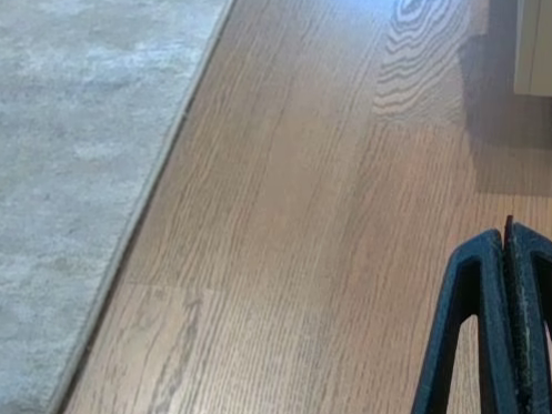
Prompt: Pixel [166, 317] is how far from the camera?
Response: around 87.3 centimetres

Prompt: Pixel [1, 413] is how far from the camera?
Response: around 81.7 centimetres

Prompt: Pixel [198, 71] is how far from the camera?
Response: around 115.4 centimetres

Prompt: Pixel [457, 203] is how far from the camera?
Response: around 90.6 centimetres

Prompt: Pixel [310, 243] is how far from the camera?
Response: around 90.4 centimetres

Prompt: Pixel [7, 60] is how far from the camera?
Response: around 123.7 centimetres

